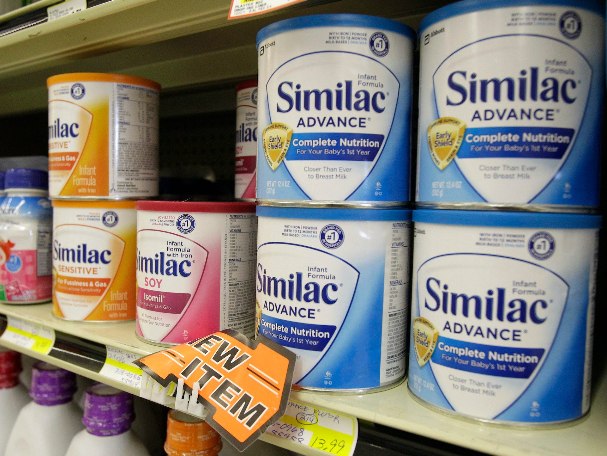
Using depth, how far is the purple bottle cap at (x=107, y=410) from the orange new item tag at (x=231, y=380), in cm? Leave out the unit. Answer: 18.3
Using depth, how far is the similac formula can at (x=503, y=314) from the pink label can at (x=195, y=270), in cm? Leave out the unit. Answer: 23.4
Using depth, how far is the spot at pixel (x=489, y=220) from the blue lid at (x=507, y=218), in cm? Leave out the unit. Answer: 1.0
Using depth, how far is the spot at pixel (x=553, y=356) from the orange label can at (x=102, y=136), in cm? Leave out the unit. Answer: 40.9
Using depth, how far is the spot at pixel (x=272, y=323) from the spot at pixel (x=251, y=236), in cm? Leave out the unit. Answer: 9.9
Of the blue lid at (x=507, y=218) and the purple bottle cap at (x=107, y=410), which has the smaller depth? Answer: blue lid
